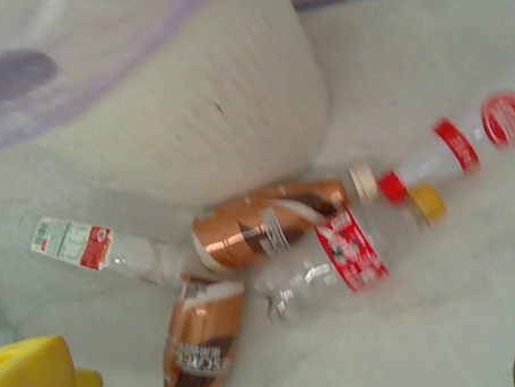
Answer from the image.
1. Which way, right or left, should a helper shove the red round label at pixel (507,112), as seen by the camera, so the gap between it and the gripper grows?
right
2. Which vertical line of a 3x3 composition grid lies closer to the red round label at pixel (507,112): left or right?
right
